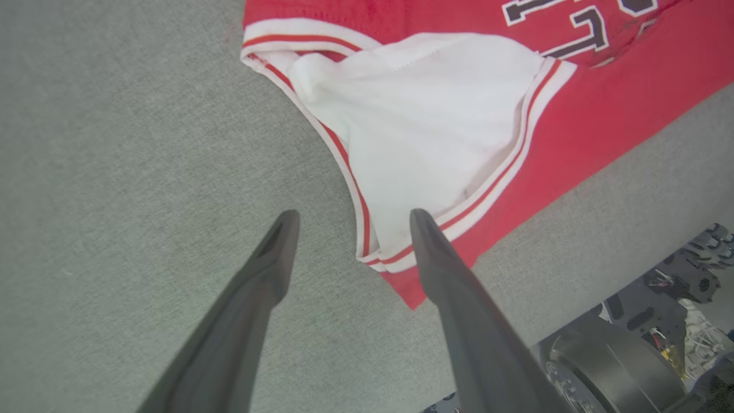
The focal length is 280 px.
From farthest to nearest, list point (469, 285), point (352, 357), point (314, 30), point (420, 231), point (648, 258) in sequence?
point (648, 258) → point (352, 357) → point (314, 30) → point (420, 231) → point (469, 285)

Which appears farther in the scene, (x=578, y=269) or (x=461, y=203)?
(x=578, y=269)

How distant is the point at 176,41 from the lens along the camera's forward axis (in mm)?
168

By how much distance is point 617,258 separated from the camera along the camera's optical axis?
22.1 centimetres

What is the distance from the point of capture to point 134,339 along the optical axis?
18.0cm

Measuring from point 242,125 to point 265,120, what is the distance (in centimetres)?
1.4

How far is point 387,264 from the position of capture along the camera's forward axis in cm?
17.5

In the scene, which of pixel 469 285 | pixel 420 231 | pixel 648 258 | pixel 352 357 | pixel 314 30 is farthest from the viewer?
pixel 648 258

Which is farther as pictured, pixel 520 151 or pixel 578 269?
pixel 578 269

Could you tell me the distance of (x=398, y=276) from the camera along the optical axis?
177 mm

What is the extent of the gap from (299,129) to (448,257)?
0.422 ft

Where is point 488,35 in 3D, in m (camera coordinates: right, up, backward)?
(0.076, 0.101, -0.175)

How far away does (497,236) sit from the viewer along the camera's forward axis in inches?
7.13

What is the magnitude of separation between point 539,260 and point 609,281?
80 mm

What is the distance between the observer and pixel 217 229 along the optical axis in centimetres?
17.6

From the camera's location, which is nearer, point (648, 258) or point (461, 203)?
point (461, 203)

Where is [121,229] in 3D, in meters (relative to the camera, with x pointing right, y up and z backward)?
(-0.156, -0.022, -0.172)

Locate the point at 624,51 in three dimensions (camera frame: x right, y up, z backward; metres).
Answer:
(0.168, 0.094, -0.178)

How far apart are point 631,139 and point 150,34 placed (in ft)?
1.042

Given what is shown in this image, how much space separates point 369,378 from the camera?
0.206 meters

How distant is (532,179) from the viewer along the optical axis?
0.174 meters

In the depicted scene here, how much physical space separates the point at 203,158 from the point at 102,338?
0.142m

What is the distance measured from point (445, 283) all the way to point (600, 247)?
0.693 feet
